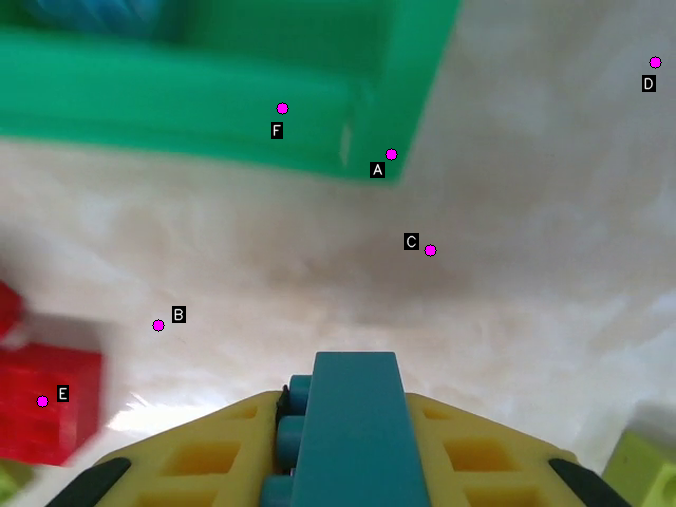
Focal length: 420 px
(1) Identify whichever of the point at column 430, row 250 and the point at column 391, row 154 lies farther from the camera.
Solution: The point at column 430, row 250 is farther.
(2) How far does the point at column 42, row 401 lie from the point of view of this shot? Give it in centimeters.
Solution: 12.9 centimeters, roughly.
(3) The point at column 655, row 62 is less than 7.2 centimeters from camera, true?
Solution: Nope
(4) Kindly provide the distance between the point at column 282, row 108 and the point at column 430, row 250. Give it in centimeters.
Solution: They're about 7.1 centimeters apart.
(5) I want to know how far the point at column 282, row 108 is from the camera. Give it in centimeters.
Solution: 9.2 centimeters, roughly.
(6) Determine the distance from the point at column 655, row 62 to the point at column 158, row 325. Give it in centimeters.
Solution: It's about 18.4 centimeters.
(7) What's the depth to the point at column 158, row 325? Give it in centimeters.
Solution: Depth: 14.5 centimeters.
